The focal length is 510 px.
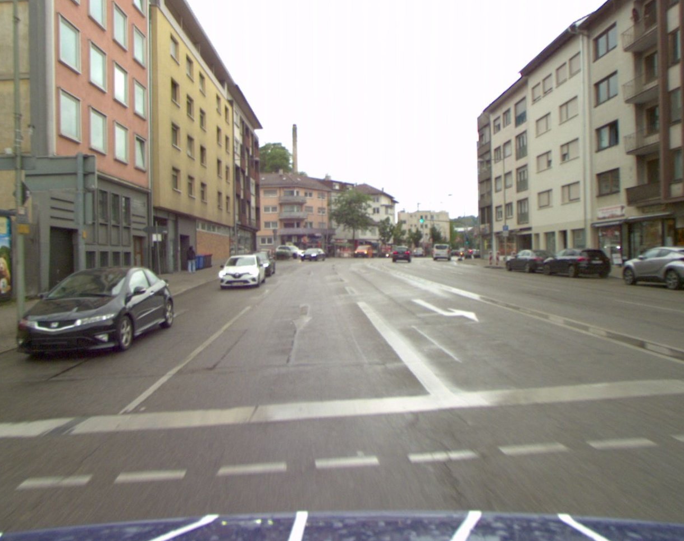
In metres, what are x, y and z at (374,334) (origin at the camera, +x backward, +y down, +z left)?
(-9.90, 1.22, -0.55)

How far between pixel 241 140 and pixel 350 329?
43951 mm

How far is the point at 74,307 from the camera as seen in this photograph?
8.43m

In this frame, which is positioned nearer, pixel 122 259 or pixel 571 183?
pixel 122 259

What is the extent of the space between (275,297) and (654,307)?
37.1ft

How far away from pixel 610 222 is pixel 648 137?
17.3 ft

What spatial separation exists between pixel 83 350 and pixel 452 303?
949 cm

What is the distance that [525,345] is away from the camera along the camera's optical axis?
27.6 feet

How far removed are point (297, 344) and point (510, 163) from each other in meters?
44.4

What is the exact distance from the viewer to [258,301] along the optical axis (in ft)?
56.5

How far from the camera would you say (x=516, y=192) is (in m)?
47.8

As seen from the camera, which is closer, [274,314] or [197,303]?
[274,314]

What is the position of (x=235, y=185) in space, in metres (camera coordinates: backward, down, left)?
(-48.32, -8.19, 10.51)

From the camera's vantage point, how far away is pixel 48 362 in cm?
834

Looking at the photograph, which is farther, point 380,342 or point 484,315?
point 484,315

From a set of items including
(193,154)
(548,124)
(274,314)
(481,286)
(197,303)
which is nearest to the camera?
(274,314)

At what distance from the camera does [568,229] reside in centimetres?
3965

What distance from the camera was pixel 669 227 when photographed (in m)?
28.3

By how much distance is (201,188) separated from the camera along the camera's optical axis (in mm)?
36334

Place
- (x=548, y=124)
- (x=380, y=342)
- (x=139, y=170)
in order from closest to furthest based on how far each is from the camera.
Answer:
(x=380, y=342), (x=139, y=170), (x=548, y=124)

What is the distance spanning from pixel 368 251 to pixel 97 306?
69996 mm

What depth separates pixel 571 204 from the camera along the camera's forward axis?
123 feet

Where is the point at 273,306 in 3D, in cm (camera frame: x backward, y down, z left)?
(-1559, 109, 219)
